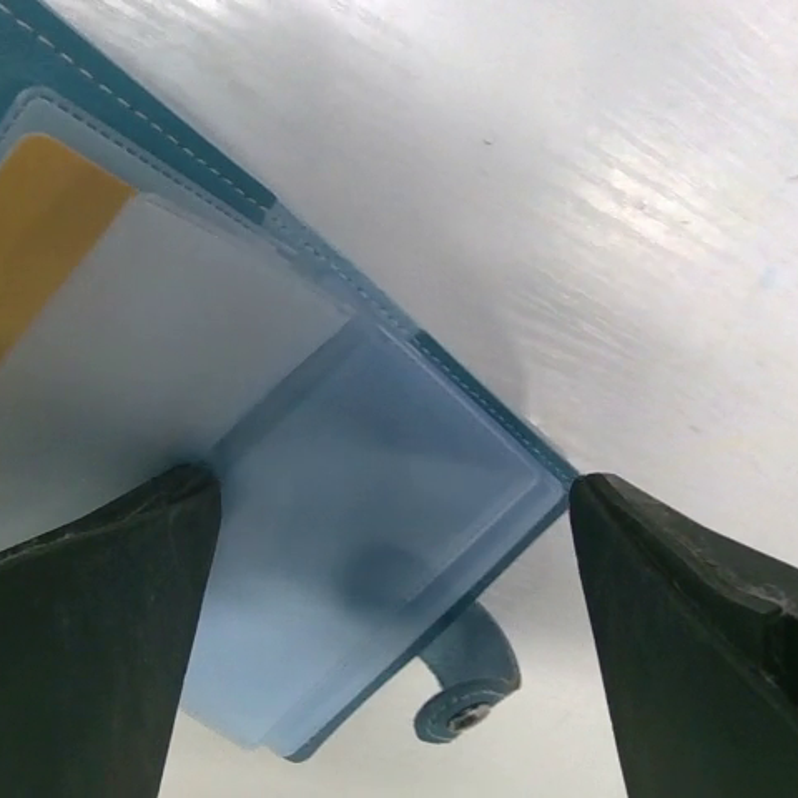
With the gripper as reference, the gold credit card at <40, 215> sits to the left.
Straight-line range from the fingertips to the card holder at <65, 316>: 2.8 in.
